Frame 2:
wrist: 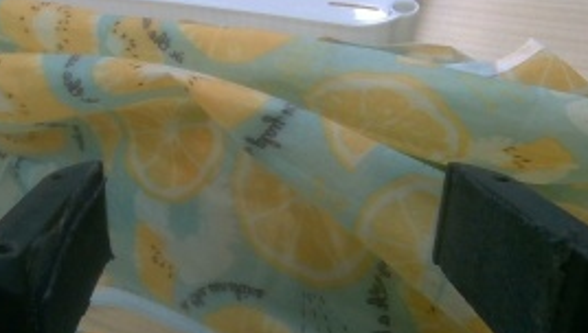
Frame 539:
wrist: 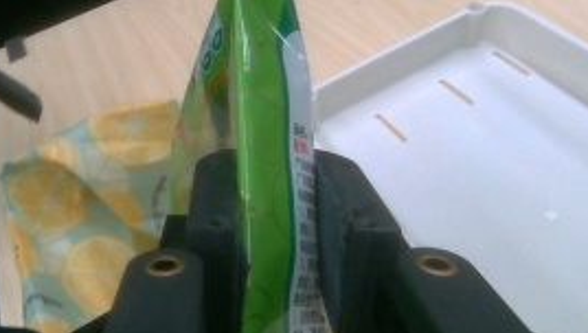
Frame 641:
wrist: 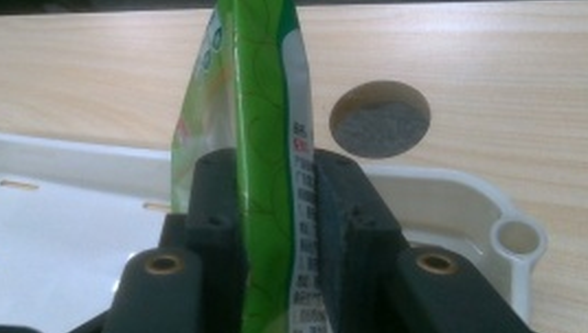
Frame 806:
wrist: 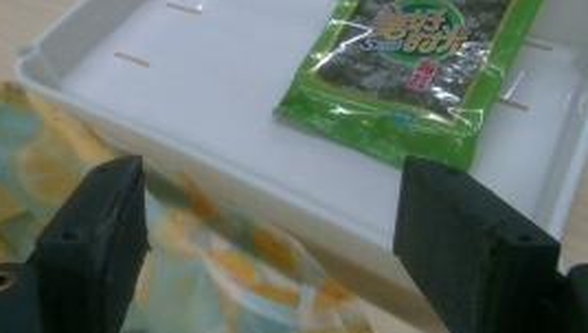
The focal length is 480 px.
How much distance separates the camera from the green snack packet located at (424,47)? 282 mm
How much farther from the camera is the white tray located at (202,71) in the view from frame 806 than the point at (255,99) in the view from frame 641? 235 mm
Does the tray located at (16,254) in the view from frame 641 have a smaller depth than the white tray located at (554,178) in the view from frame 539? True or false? True
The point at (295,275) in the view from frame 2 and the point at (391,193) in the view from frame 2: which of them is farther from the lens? The point at (295,275) in the view from frame 2
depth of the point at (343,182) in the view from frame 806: 266 mm
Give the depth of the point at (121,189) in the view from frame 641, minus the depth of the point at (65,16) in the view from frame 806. -53 mm
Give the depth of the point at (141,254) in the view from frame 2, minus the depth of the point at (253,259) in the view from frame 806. -50 mm
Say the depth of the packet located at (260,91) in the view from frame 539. 88 mm
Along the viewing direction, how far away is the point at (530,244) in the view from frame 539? 316 mm
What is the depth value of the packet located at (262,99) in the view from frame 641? 88 mm
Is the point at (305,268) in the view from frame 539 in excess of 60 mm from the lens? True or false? True
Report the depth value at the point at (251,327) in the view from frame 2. 167 mm
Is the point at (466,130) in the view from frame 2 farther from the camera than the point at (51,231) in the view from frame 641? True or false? False
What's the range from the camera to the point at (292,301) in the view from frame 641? 86 mm
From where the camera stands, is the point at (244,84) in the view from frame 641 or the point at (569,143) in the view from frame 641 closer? The point at (244,84) in the view from frame 641
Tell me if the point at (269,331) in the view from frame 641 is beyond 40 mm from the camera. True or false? True
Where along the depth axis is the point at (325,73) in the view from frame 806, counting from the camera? 286 mm
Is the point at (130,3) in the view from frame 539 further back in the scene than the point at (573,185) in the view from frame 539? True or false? True
